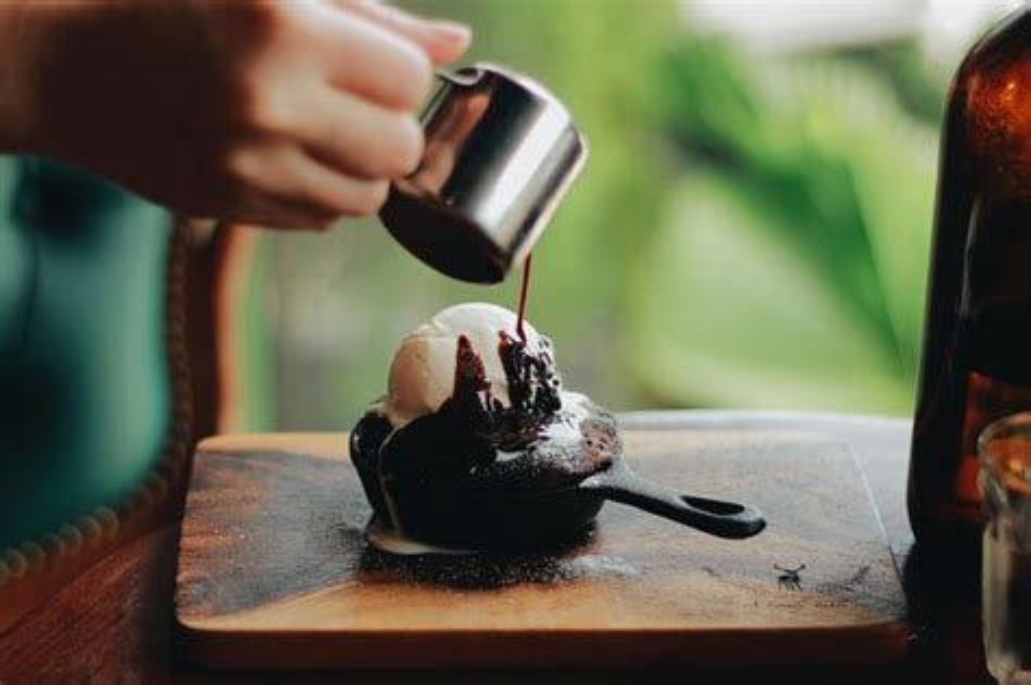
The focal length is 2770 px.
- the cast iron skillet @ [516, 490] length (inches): 5.7
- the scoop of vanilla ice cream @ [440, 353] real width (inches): 2.2
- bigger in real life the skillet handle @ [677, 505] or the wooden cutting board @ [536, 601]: wooden cutting board
